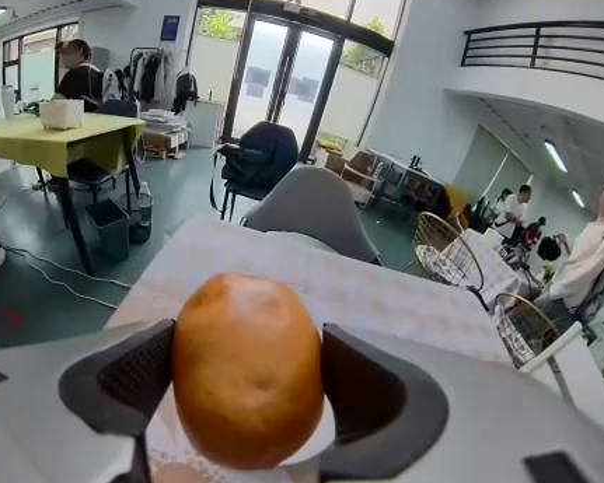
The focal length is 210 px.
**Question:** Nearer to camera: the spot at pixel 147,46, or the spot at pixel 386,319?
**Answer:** spot at pixel 386,319

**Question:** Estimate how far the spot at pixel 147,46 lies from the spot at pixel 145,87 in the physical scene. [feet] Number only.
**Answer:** 2.9

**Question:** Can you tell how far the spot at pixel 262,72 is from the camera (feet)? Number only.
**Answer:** 9.7

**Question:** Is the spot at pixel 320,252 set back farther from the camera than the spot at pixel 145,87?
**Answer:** No

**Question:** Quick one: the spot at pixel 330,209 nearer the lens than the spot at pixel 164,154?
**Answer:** Yes

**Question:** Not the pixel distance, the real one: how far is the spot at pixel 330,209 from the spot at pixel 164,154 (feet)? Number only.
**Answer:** 8.5

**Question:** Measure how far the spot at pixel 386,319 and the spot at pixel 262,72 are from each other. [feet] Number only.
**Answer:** 13.5

